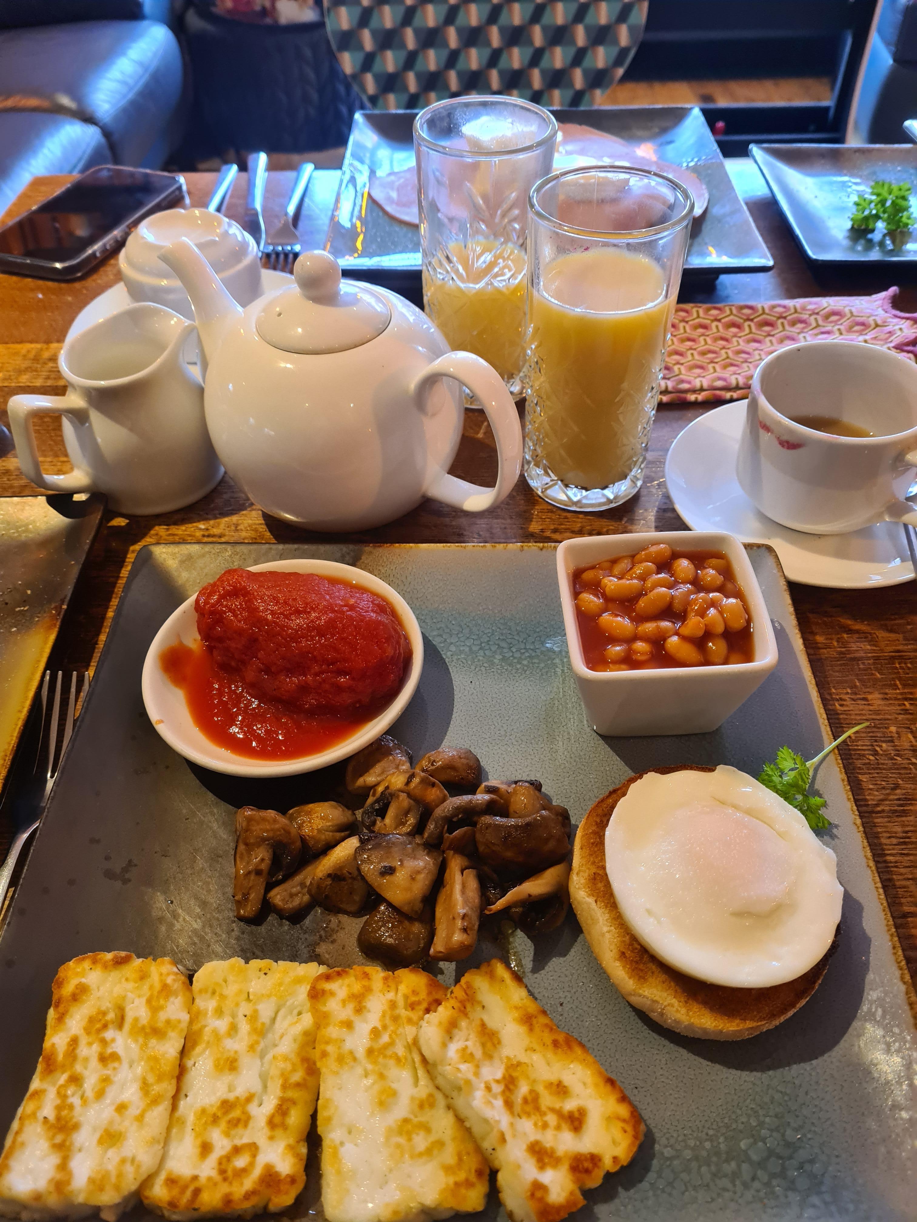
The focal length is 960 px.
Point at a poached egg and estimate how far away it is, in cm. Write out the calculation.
Pixel: (723, 877)
Opposite edges: (620, 802), (823, 953)
Size in pixels = √((823 − 620)² + (953 − 802)²) = 253 px
Real size ≈ 8.4 cm
Distance from the camera = focal length × real size ÷ size in pixels = 960 × 8.4 ÷ 253 = 31.9 cm
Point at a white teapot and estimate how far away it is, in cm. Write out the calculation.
Pixel: (339, 397)
Opposite edges: (160, 255), (508, 492)
Size in pixels = √((508 − 160)² + (492 − 255)²) = 421 px
Real size ≈ 17.8 cm
Distance from the camera = focal length × real size ÷ size in pixels = 960 × 17.8 ÷ 421 = 40.6 cm
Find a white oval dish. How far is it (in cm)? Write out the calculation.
Pixel: (241, 765)
Opposite edges: (150, 719), (422, 638)
Size in pixels = √((422 − 150)² + (719 − 638)²) = 284 px
Real size ≈ 11.0 cm
Distance from the camera = focal length × real size ÷ size in pixels = 960 × 11.0 ÷ 284 = 37.2 cm
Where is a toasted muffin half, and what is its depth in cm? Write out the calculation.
Pixel: (653, 973)
Opposite edges: (575, 843), (751, 1034)
Size in pixels = √((751 − 575)² + (1034 − 843)²) = 260 px
Real size ≈ 8.4 cm
Distance from the camera = focal length × real size ÷ size in pixels = 960 × 8.4 ÷ 260 = 31.0 cm
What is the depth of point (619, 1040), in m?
0.31
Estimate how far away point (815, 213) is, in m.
0.62
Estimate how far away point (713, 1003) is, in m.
0.31
